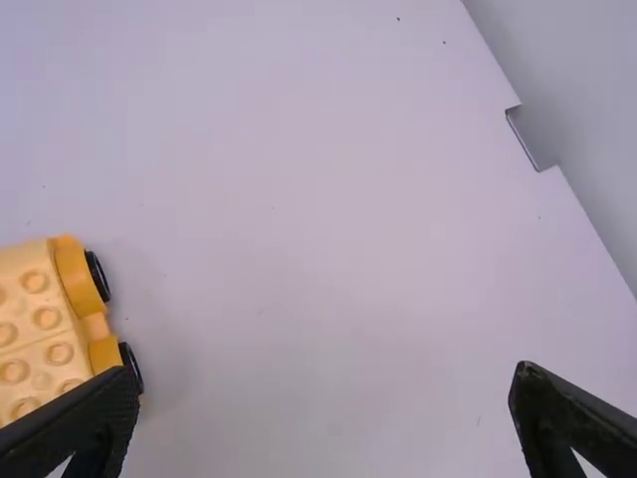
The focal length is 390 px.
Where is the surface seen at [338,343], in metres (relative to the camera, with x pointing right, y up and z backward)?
(0.012, -0.061, -0.240)

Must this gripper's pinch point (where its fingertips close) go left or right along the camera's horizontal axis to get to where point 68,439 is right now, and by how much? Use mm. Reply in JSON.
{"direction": "left", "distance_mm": 47}

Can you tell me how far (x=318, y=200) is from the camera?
0.863 feet

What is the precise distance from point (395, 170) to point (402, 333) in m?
0.119

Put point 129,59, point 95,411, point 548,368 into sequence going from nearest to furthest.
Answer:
point 95,411
point 129,59
point 548,368

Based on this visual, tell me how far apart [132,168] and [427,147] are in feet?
0.704

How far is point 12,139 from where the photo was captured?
0.210m

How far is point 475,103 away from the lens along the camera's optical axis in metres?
0.346

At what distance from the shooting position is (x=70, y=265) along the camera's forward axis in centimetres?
17.3

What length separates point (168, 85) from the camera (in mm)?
250

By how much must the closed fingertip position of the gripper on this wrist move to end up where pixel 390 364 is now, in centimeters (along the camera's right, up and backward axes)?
(4.4, -4.2, -15.2)

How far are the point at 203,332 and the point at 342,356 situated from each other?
8.4 centimetres

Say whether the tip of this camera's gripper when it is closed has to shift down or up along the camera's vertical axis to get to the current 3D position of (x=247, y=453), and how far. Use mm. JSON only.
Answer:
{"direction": "down", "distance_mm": 76}

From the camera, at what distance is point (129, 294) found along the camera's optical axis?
208 millimetres

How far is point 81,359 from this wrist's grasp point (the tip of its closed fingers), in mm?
119

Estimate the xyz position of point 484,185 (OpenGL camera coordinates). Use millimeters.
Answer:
(135, 48, -320)

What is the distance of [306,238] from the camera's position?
252mm

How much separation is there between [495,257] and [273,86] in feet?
0.691

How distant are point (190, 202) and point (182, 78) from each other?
8.8 cm

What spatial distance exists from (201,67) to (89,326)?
0.588 ft

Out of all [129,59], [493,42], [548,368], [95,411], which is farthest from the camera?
[493,42]

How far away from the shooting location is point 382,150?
0.294 meters

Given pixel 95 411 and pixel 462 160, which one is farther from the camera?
pixel 462 160

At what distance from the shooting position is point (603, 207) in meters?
0.362

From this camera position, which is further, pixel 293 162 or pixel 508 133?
pixel 508 133

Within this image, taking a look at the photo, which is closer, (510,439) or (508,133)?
(510,439)

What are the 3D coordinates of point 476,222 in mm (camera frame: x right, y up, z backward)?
(123, 17, -306)
